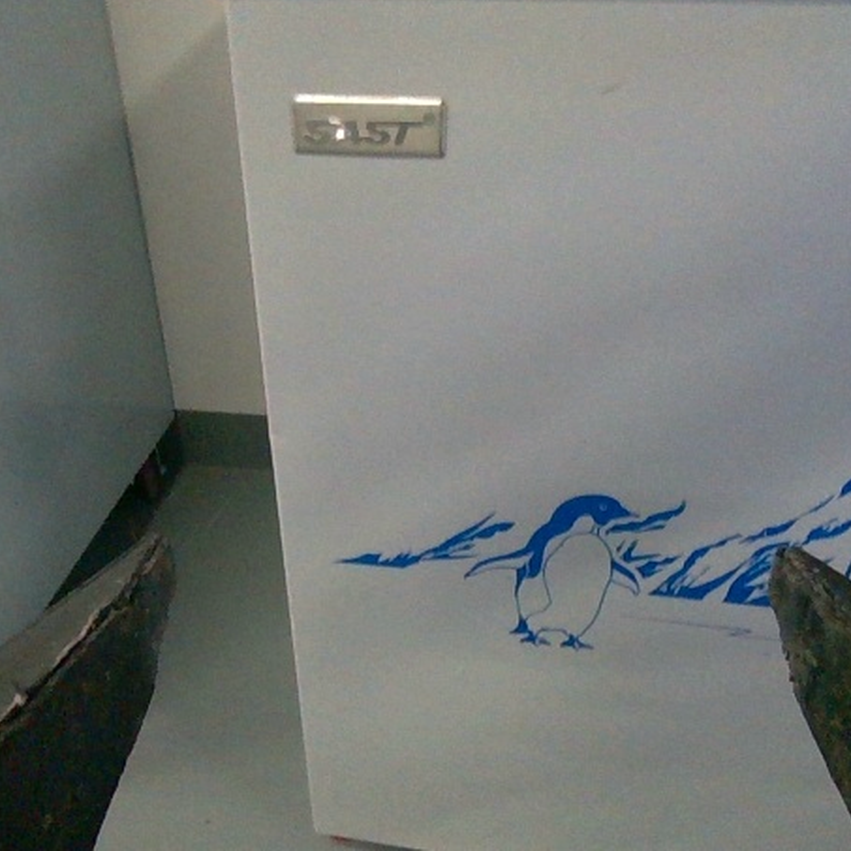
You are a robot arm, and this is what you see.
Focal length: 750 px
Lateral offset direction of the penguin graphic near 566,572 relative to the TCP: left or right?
right
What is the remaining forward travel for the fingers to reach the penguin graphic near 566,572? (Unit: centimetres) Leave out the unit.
27.1
